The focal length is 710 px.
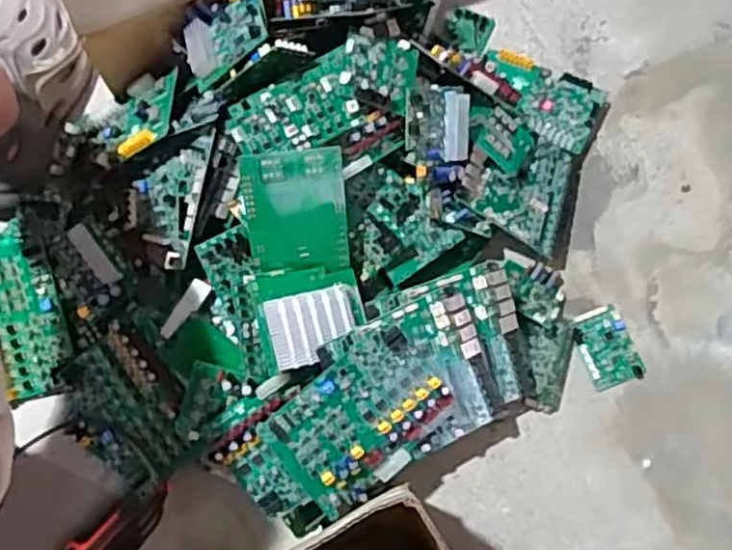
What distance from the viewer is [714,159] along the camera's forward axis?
902 millimetres

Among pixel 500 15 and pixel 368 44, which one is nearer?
pixel 368 44

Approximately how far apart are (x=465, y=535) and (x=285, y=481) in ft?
0.673

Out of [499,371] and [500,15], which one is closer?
[499,371]

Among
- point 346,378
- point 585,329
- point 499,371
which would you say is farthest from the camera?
point 585,329

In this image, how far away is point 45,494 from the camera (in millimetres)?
767

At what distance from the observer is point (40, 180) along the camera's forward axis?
869 millimetres

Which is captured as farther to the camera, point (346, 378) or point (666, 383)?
point (666, 383)

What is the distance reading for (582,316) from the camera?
2.759ft

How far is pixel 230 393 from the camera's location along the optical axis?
72.4 centimetres

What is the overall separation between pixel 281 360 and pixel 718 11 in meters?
0.759

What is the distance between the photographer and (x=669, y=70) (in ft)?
3.088

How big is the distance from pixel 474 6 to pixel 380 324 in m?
0.510

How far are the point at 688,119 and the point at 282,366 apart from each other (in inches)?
24.49

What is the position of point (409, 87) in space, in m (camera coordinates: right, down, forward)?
(0.045, -0.195, 0.741)

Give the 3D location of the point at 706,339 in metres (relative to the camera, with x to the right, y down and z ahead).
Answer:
(0.397, 0.075, 0.833)

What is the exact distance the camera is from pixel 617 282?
859 millimetres

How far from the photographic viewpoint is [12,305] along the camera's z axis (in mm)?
787

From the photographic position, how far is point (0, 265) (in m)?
0.787

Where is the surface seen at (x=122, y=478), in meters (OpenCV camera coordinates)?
(-0.261, 0.217, 0.766)

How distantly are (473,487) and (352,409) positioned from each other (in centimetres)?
19.4

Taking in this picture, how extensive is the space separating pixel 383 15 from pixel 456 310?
333 millimetres

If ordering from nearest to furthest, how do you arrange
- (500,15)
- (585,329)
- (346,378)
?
(346,378)
(585,329)
(500,15)
